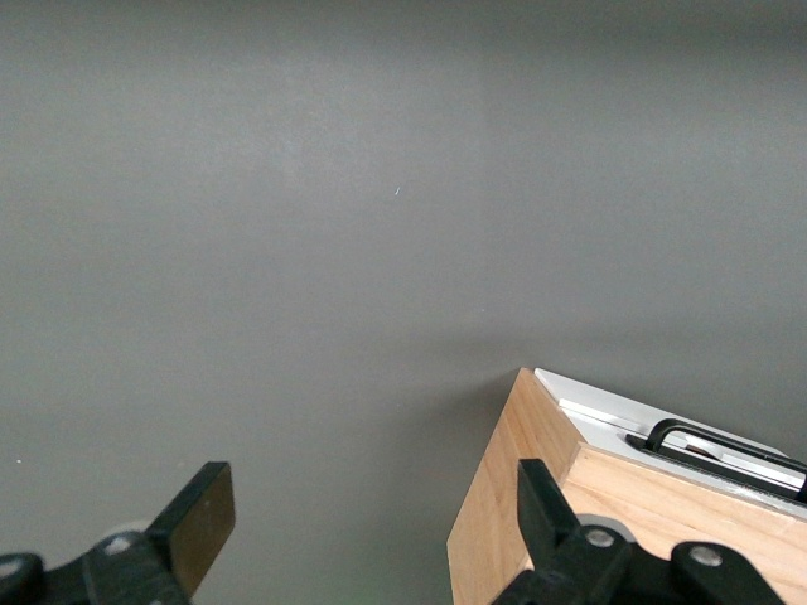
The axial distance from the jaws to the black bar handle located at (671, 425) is 26.5 cm.
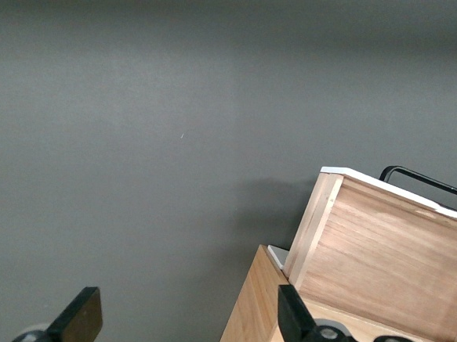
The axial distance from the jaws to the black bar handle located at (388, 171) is 27.7 cm.
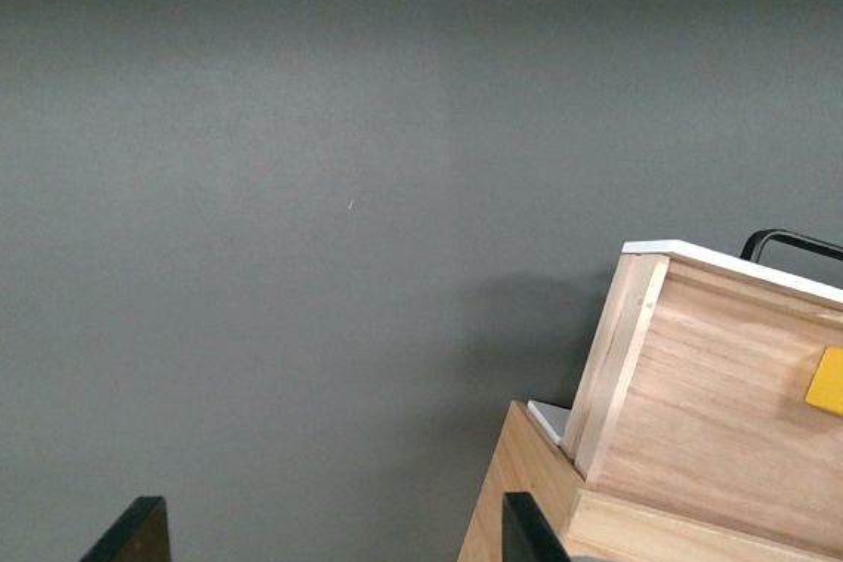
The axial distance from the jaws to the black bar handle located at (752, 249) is 26.7 cm.
